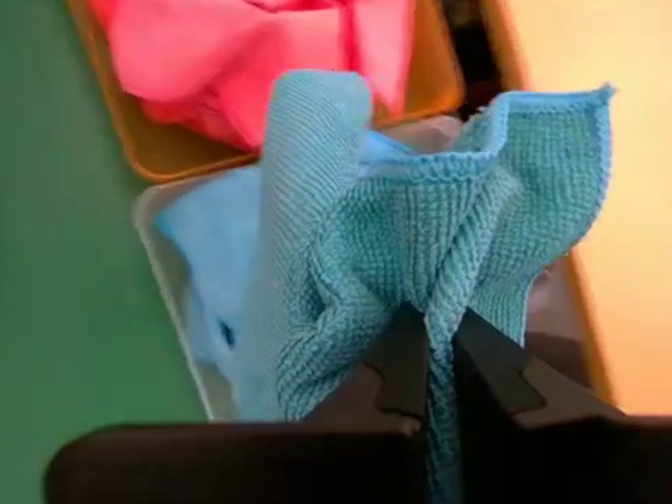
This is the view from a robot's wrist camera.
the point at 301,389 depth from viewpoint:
10.1 cm
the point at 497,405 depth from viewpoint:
6.2 cm
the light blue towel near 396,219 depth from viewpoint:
9.9 cm
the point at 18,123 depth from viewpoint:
33.0 cm
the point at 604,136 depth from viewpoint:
10.2 cm
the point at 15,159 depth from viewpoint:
32.8 cm
